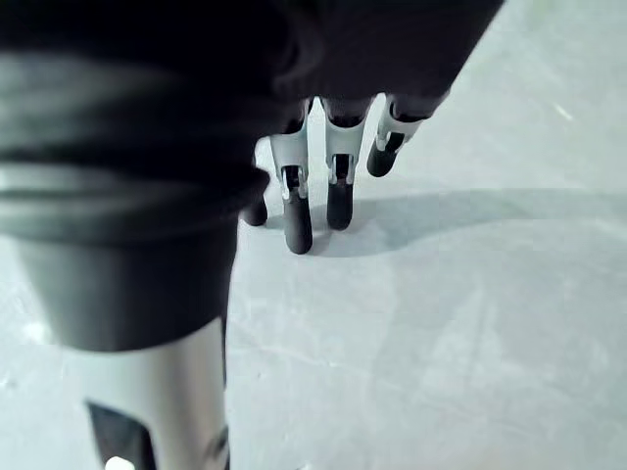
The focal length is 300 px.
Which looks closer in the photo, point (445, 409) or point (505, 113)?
point (445, 409)

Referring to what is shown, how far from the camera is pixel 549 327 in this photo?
0.616ft

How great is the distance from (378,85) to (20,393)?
183 millimetres

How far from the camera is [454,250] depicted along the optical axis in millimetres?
189

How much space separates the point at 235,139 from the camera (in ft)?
0.167

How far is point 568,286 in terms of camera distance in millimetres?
199

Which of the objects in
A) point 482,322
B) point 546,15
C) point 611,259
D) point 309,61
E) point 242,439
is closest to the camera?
point 309,61

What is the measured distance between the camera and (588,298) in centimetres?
20.0

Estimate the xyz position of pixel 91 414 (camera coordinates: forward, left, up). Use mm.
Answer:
(63, 46, -36)

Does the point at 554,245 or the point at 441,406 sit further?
the point at 554,245

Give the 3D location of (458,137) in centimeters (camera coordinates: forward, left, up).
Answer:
(21.5, -11.1, 8.0)

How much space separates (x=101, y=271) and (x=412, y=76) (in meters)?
0.078

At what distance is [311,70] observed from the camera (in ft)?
0.188

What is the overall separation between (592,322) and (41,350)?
0.318 meters

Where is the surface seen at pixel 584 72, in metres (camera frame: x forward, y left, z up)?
(0.268, -0.260, 0.162)

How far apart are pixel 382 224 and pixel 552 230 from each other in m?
0.130

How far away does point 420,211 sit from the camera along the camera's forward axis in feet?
0.629

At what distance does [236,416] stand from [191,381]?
0.299 feet

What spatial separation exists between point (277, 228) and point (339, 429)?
10.9cm

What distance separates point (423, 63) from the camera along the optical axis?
68 mm

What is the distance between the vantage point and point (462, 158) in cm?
21.1

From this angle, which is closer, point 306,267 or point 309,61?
point 309,61

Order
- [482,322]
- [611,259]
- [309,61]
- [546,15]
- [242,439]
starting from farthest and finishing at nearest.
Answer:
[546,15], [611,259], [482,322], [242,439], [309,61]
